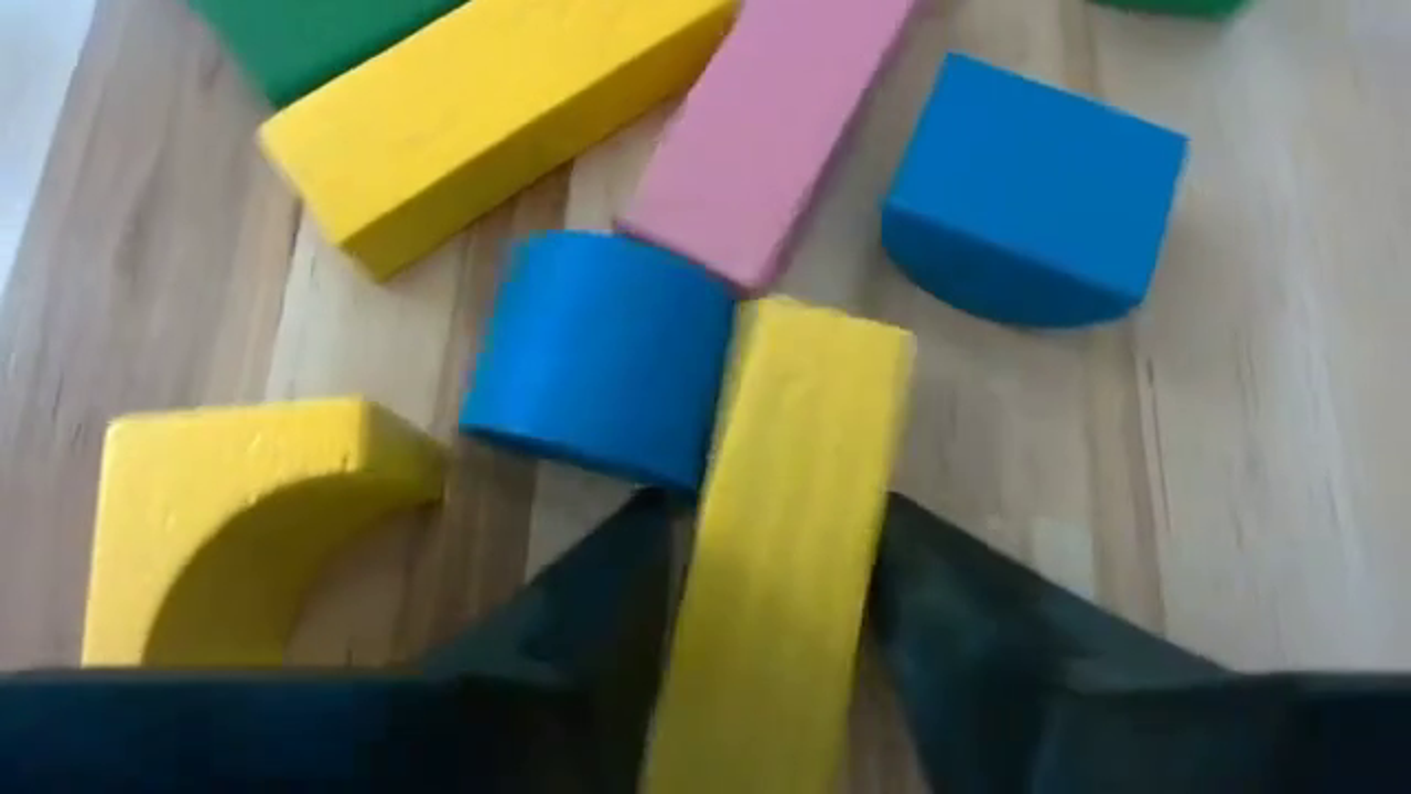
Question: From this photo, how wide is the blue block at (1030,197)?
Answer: approximately 0.034 m

